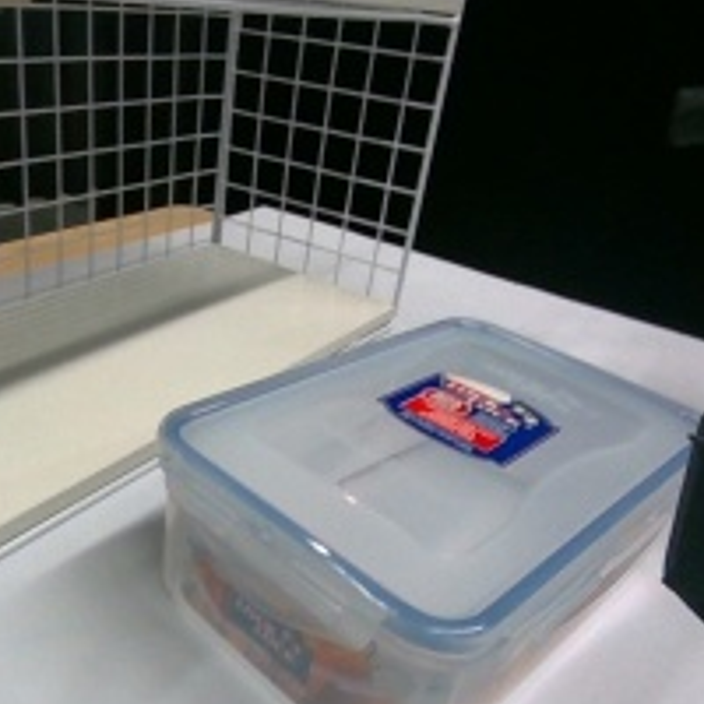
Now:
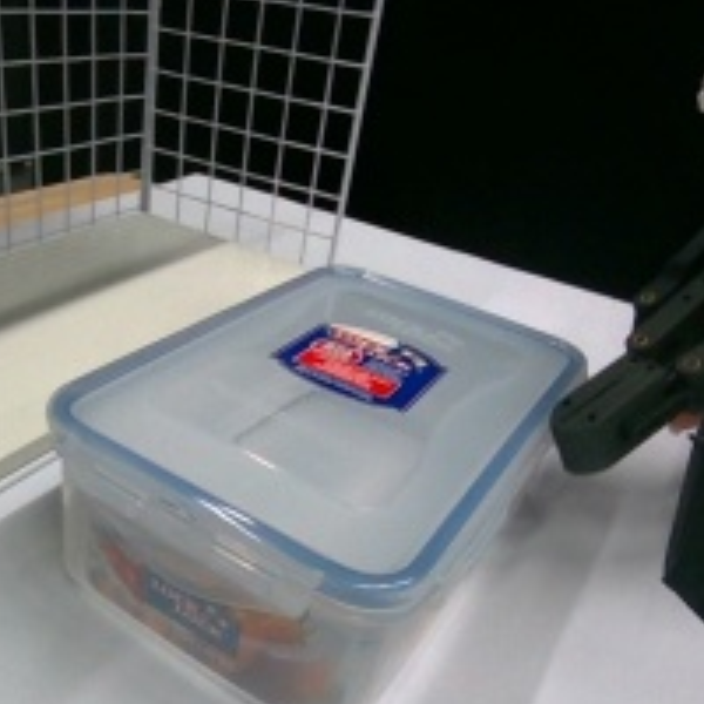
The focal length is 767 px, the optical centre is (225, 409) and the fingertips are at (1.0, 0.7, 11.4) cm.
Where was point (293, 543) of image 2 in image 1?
[367, 579]
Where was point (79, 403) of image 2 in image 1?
[187, 427]
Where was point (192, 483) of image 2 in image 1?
[281, 511]
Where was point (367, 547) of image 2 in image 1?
[441, 591]
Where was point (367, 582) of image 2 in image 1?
[436, 625]
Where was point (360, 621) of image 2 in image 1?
[427, 663]
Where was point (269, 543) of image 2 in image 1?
[342, 576]
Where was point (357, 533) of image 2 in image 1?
[434, 577]
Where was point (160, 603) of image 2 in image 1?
[242, 623]
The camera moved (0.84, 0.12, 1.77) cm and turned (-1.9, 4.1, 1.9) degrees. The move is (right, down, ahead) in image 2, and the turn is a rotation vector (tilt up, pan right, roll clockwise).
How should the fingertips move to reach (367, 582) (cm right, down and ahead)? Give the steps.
In image 1: (436, 625)
Lens distortion: too large to triangulate
Estimated depth ~ 18.5 cm
Right of the camera = (x - centre x) * depth / focal length = (367 - 225) * 18.5 / 767 = 3.4 cm
Down from the camera = (y - centre y) * depth / focal length = (582 - 409) * 18.5 / 767 = 4.2 cm
From the fingertips = (right, down, depth) - fingertips = (3.4, 4.2, 18.5) - (1.0, 0.7, 11.4) = (2.4, 3.5, 7.1) cm
Is that point where the fingertips would close? no
